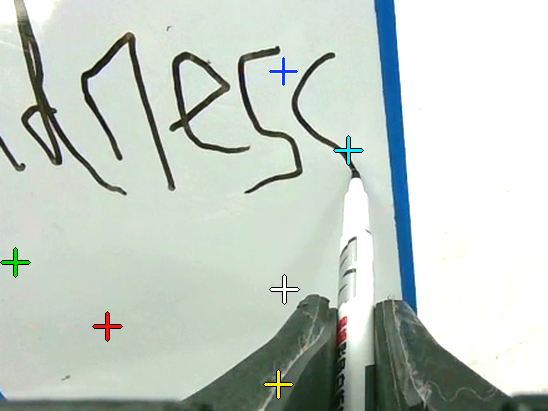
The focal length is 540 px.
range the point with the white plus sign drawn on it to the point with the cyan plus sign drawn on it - 6.8 centimetres.
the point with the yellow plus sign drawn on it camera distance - 8.3 centimetres.
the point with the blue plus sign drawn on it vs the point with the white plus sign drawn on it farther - The point with the white plus sign drawn on it.
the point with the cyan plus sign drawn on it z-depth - 18.5 centimetres.
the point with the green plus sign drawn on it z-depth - 23.6 centimetres.
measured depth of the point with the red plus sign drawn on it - 25.0 centimetres.
